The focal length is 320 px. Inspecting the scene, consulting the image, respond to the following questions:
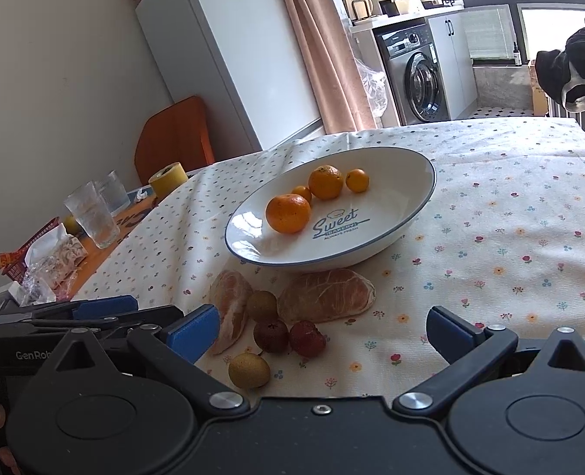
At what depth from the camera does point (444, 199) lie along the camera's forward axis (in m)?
0.290

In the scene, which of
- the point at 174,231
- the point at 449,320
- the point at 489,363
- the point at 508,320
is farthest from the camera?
the point at 174,231

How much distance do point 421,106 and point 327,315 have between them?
1.818m

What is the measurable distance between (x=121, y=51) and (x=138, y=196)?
3.101 feet

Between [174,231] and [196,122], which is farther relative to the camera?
[196,122]

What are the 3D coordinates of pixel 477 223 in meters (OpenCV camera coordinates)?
(0.159, -0.012, 0.245)

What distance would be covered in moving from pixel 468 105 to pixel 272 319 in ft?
8.491

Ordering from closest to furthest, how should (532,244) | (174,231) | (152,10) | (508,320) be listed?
(508,320) → (532,244) → (174,231) → (152,10)

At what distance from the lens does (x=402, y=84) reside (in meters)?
1.526

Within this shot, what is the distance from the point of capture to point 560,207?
0.210 meters

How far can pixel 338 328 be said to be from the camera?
0.220m

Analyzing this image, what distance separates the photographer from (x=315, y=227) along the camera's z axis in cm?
32.2

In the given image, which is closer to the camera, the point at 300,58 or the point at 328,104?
the point at 300,58

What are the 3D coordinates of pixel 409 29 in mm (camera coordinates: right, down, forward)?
(647, -1200, 1488)

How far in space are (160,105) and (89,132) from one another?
1.197 ft

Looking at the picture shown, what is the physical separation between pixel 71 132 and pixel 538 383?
5.036 feet

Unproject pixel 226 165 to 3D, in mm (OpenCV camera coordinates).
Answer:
(-139, -151, 657)

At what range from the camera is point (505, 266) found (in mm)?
198

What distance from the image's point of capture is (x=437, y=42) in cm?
168.7

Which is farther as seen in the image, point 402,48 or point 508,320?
point 402,48

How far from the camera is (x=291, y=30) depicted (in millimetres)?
1077

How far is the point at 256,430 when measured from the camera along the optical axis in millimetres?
50

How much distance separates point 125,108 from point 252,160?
102.3 centimetres
